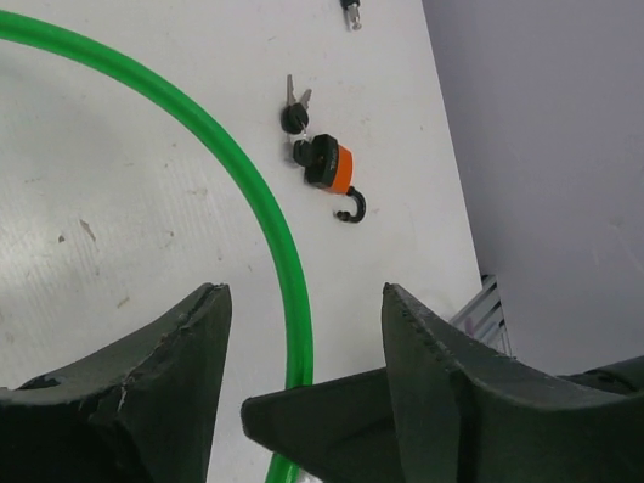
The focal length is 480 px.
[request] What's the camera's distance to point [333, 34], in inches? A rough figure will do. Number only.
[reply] 18
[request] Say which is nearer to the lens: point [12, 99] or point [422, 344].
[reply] point [422, 344]
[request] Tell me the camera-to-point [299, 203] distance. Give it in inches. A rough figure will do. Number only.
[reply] 17
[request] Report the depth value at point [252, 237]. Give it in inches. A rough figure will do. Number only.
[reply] 15
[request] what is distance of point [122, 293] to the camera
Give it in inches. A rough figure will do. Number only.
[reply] 12
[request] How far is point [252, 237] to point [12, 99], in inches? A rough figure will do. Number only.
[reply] 7
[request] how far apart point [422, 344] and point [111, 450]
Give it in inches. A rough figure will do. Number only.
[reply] 2
